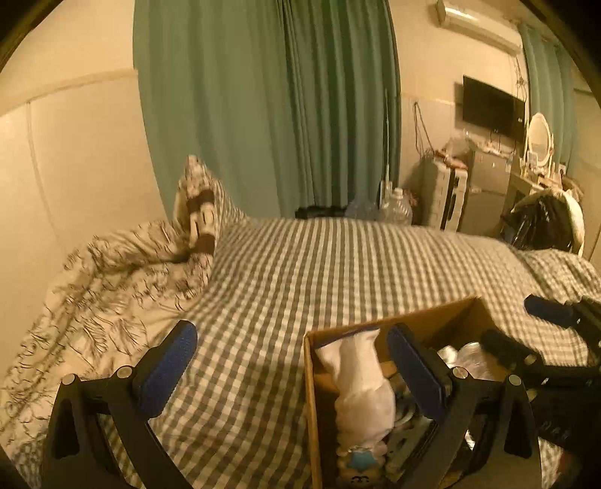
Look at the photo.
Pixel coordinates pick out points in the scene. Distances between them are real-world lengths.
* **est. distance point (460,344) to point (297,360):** 22.9 cm.
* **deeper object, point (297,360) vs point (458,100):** Point (458,100).
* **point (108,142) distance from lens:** 36.6 cm.
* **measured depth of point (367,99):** 159.6 cm.
